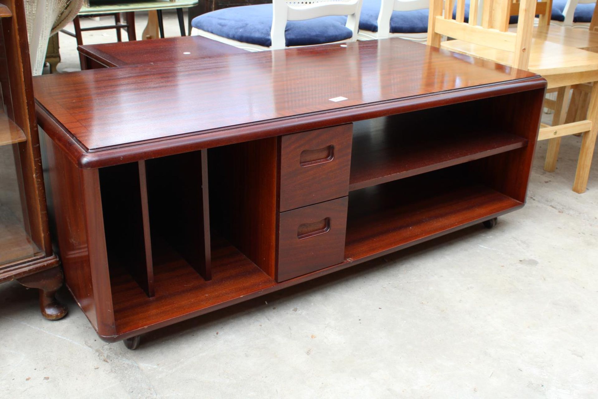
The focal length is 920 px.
[request] length the blue upholstered seat cushion @ [262, 26] please
[metres] Answer in JSON.
[reply] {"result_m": 0.54}
[request] Can you estimate how long the glossy mahogany top @ [253, 92] is? [metres] Answer in JSON.
[reply] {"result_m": 1.11}
[request] Measure the width of the wooden drawer @ [314, 166] from the image. [metres] Answer in JSON.
[reply] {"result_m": 0.18}
[request] Can you tell me whether the blue upholstered seat cushion @ [262, 26] or the open shelf @ [420, 148] is closer to the camera? Answer in JSON.
[reply] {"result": "open shelf"}
[request] Which one's further back, the lower shelf compartment @ [415, 215] or the wooden drawer @ [314, 166]? Answer in JSON.
[reply] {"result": "lower shelf compartment"}
